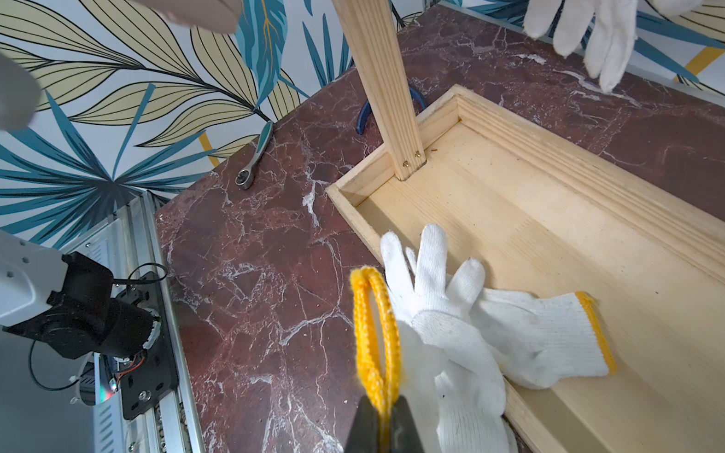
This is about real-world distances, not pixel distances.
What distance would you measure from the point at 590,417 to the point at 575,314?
0.268 feet

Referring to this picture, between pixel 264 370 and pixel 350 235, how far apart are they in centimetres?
19.1

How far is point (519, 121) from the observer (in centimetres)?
37.2

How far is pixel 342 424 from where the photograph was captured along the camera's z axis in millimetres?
320

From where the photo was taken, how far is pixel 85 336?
366 millimetres

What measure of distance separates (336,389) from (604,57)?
388 millimetres

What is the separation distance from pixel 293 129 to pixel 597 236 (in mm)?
515

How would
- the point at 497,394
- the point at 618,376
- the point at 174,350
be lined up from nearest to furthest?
the point at 497,394, the point at 618,376, the point at 174,350

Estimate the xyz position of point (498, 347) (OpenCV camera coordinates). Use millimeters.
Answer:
(126, 105, 279)

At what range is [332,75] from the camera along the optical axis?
2.357 ft

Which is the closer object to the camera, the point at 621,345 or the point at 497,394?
the point at 497,394

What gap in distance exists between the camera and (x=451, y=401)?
258mm

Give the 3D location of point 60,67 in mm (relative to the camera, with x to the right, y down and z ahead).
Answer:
(-449, -220, 499)

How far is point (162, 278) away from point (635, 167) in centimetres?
67.0

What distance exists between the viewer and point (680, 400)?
234mm

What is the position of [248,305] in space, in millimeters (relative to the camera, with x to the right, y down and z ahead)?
(-156, 102, 435)

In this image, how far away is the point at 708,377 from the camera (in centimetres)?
23.5

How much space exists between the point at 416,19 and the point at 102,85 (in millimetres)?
585

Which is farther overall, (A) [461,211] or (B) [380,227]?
(B) [380,227]

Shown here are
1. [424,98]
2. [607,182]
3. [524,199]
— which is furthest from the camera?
[424,98]

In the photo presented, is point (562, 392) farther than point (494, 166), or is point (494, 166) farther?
point (494, 166)

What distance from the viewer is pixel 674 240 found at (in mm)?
276

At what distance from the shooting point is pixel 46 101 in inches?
20.16
